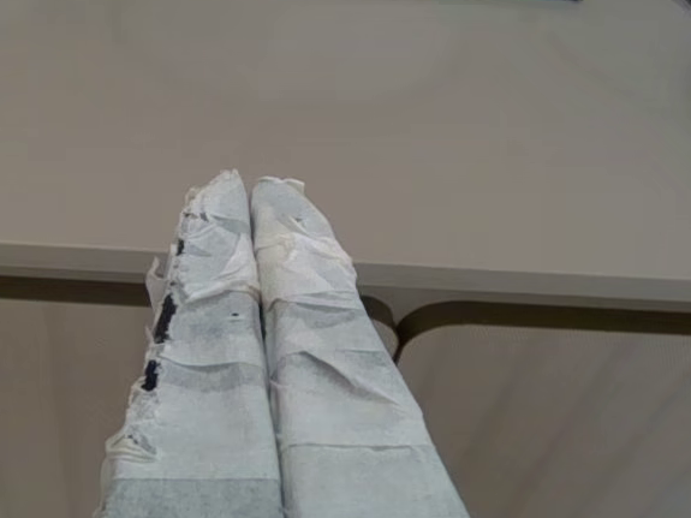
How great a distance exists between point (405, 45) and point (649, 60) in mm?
156

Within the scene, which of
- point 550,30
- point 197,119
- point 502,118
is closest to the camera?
point 197,119

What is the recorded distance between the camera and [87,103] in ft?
1.36

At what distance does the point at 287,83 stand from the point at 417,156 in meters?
0.09

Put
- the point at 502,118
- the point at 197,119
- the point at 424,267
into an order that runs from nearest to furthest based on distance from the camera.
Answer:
the point at 424,267
the point at 197,119
the point at 502,118

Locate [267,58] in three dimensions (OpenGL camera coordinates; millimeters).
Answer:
(-47, 121, -475)

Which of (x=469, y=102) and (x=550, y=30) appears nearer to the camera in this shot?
(x=469, y=102)

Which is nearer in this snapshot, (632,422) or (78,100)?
(78,100)

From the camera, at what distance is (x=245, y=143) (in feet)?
1.36

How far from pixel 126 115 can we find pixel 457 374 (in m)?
0.22

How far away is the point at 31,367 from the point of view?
0.39 m

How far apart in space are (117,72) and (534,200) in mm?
236

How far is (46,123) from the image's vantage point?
39.6 cm

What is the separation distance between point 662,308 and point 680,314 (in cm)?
1.4

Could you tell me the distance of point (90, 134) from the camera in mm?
396

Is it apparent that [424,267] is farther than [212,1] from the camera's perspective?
No

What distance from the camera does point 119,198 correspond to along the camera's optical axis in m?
0.37

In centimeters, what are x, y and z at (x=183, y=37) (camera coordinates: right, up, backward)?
(-9.9, 13.6, -47.6)

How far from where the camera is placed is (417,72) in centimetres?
49.1

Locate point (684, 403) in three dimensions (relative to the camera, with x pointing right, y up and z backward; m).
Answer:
(0.177, -0.077, -0.465)

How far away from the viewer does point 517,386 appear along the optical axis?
1.445 ft

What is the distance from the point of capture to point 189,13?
0.50 m

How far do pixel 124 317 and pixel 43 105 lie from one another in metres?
0.13
